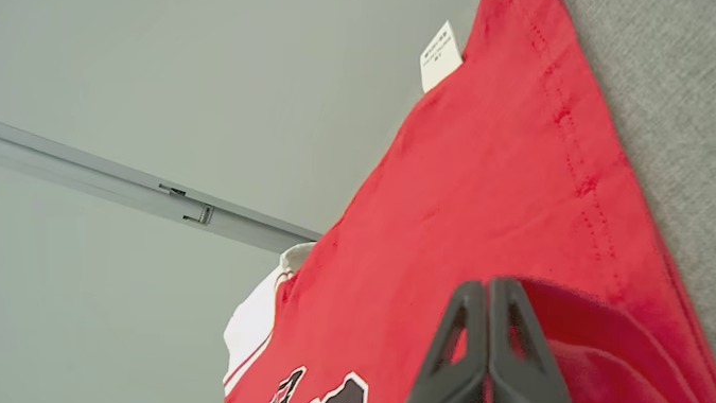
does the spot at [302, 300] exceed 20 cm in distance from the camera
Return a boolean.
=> true
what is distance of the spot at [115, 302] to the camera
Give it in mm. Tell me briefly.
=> The camera sees the spot at [115, 302] at a depth of 927 mm.
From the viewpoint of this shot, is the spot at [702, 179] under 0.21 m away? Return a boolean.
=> true
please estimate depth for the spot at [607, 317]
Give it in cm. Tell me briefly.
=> Relative to the camera, the spot at [607, 317] sits at a depth of 10.0 cm.
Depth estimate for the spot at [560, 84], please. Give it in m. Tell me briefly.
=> The camera sees the spot at [560, 84] at a depth of 0.157 m.
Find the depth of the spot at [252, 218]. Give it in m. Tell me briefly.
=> From the lens, the spot at [252, 218] is about 0.809 m away.
